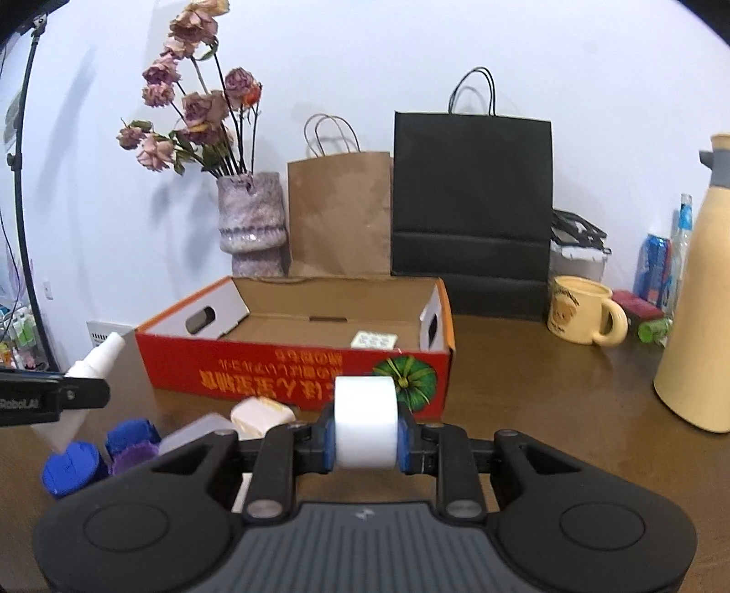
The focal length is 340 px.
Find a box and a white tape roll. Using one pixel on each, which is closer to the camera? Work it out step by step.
Box: at (199, 340), depth ≈ 28.8 cm
White tape roll: at (366, 406), depth ≈ 12.0 cm
Depths: 12.0 < 28.8
Answer: white tape roll
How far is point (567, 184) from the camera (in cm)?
50.7
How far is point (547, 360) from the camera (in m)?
0.38
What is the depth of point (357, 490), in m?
0.22
